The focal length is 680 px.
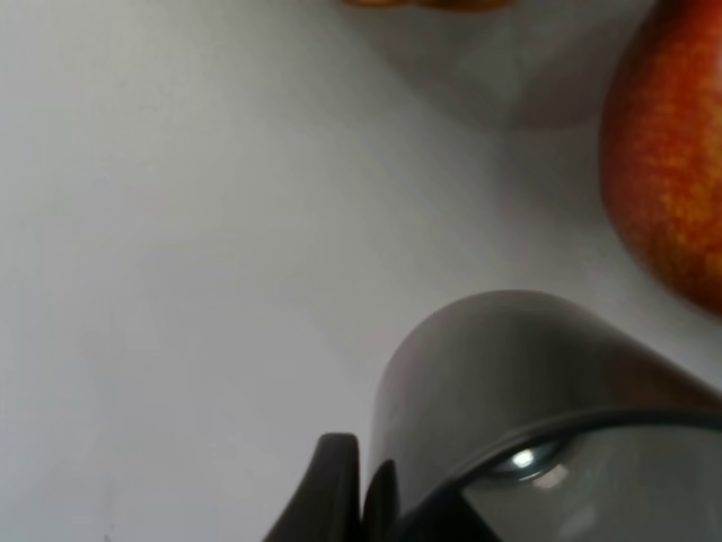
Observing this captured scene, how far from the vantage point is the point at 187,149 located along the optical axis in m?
0.175

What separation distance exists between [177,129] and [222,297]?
4.5 cm

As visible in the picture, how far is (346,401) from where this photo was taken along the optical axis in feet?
0.595

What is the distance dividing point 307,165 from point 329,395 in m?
0.061

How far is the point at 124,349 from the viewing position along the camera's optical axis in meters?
0.184

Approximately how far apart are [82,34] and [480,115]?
102mm

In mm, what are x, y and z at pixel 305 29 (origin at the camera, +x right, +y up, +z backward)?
(-13, 60, -168)

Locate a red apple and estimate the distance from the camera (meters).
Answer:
(671, 169), 0.115 meters

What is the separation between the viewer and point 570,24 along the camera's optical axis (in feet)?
0.534

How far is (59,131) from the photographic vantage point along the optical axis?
0.580 feet

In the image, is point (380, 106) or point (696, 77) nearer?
point (696, 77)

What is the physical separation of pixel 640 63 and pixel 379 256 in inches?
2.94

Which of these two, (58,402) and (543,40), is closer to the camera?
(543,40)

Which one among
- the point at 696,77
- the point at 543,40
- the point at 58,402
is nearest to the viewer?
the point at 696,77

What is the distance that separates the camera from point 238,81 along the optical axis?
6.75 inches

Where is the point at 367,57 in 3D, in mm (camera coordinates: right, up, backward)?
(2, 54, -168)

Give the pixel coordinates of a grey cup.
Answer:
(496, 374)

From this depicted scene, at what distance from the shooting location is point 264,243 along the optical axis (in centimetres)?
17.7

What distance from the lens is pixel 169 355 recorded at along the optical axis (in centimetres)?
18.3
